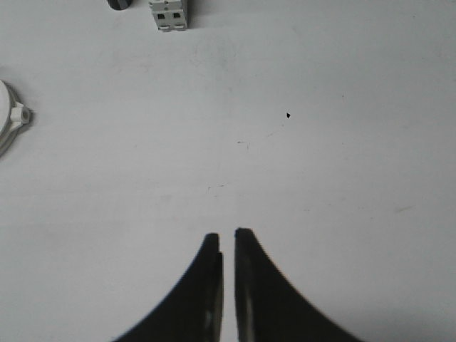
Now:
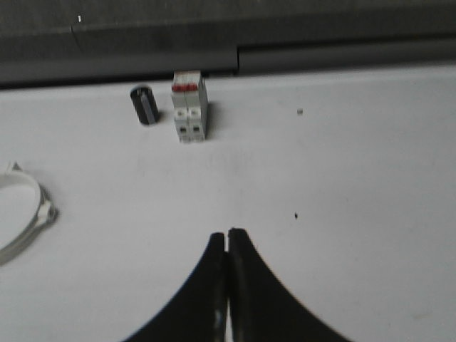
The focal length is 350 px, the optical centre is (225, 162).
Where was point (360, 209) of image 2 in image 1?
[353, 106]
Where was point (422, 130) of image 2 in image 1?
[428, 15]
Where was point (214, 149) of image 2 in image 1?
[199, 40]
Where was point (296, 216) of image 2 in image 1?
[288, 115]
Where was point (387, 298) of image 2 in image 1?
[372, 195]
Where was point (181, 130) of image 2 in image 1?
[158, 16]
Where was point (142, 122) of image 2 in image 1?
[112, 6]
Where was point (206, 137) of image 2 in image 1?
[188, 25]
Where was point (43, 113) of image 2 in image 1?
out of view
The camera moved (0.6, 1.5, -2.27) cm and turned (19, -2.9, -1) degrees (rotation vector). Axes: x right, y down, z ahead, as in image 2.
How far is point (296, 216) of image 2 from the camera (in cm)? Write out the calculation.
Same point in image 1: (288, 115)
Lens distortion: small
With the camera's turn undone = (288, 115) rotated by (-19, 2.9, 1) degrees = (307, 234)
Parallax in y = 234 - 216 = 18 px
Pixels from centre = 234 - 162 = 72 px
Depth = (focal length * move down - pixels from centre * move ahead) / parallax = (350 * 1.5 - 72 * (-2.27)) / 18 = (525 - (-163.44)) / 18 = 688.44 / 18 = 38.2 cm
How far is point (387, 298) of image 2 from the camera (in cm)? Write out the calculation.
Same point in image 1: (372, 195)
Lens distortion: small
With the camera's turn undone = (372, 195) rotated by (-19, 2.9, 1) degrees = (407, 326)
Parallax in y = 326 - 298 = 28 px
Pixels from centre = 326 - 162 = 164 px
Depth = (focal length * move down - pixels from centre * move ahead) / parallax = (350 * 1.5 - 164 * (-2.27)) / 28 = (525 - (-372.28)) / 28 = 897.28 / 28 = 32.0 cm
